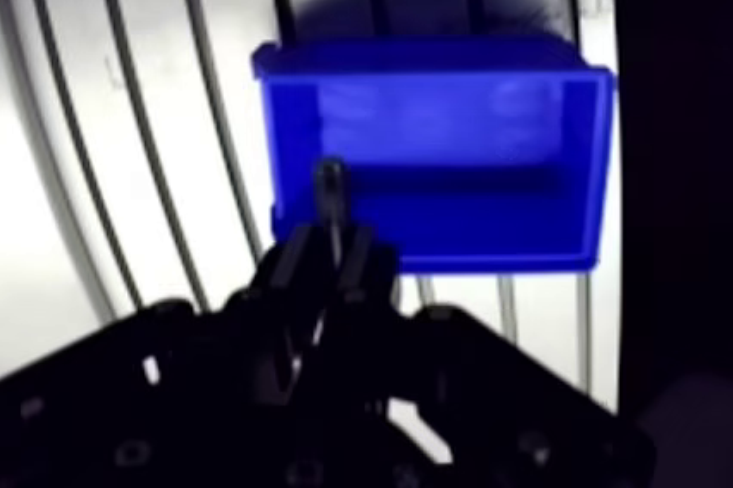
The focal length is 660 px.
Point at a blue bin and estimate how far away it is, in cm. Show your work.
Position in the image: (463, 121)
Endpoints: (272, 158), (608, 153)
Size in the image = sqrt((608 - 272)^2 + (158 - 153)^2) = 336 px
Physical size ≈ 16.9 cm
Depth = focal length * physical size / size in the image = 660 * 16.9 / 336 = 33.2 cm
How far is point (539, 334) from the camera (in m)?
0.428
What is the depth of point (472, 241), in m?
0.334
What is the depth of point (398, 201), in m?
0.368
